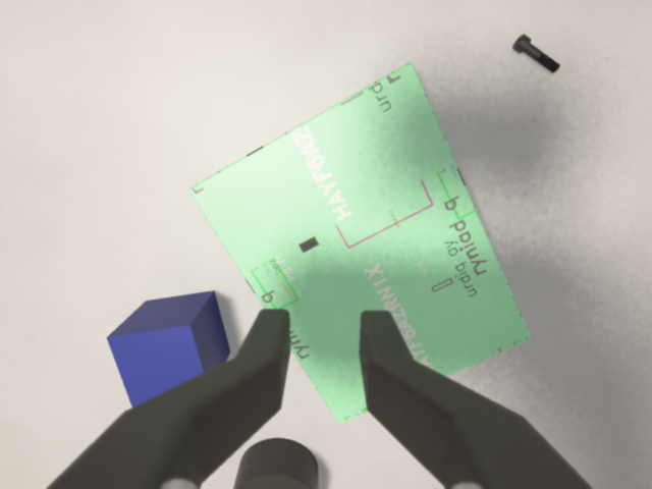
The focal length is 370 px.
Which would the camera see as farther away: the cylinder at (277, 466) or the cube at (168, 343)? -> The cylinder
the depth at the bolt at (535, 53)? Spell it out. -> Fifteen centimetres
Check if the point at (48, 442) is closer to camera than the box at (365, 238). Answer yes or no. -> No
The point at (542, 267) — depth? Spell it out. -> Eighteen centimetres
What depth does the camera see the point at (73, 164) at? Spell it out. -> Seventeen centimetres
